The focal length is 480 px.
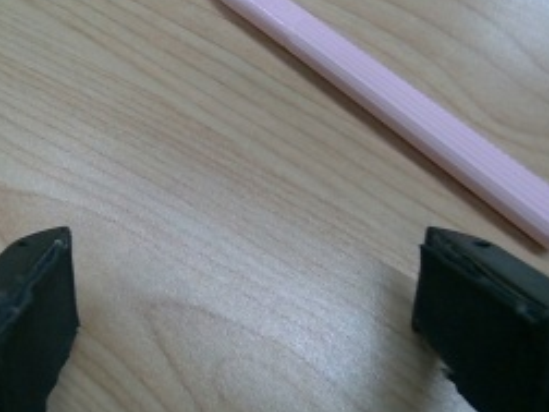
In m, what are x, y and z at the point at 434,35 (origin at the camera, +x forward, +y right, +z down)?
(0.152, 0.047, -0.051)

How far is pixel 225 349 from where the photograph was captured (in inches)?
3.99

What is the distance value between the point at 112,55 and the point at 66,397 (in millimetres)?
96

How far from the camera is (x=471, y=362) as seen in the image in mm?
79

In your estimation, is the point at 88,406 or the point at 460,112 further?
the point at 460,112

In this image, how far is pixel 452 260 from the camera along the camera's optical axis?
83 millimetres

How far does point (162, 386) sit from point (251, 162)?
6.0cm

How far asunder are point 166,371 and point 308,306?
0.113 ft

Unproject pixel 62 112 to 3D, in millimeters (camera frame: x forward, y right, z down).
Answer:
(126, -59, -26)

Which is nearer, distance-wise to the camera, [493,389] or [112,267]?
[493,389]

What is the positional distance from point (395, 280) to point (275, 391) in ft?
0.124

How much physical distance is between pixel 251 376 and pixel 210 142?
61 millimetres

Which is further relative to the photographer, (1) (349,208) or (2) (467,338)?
(1) (349,208)

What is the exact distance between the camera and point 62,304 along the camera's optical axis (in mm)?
78

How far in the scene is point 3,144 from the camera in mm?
119

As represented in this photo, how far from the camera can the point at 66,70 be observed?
0.437 feet

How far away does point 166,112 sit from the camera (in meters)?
0.129

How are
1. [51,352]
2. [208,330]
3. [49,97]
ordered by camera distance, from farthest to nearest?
[49,97], [208,330], [51,352]

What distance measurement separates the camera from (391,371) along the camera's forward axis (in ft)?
0.340

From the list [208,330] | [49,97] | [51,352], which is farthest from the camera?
[49,97]

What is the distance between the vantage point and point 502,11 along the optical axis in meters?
0.159

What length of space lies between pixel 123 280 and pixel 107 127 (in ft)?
0.146

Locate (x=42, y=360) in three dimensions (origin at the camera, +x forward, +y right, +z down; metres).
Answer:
(0.069, -0.036, 0.024)
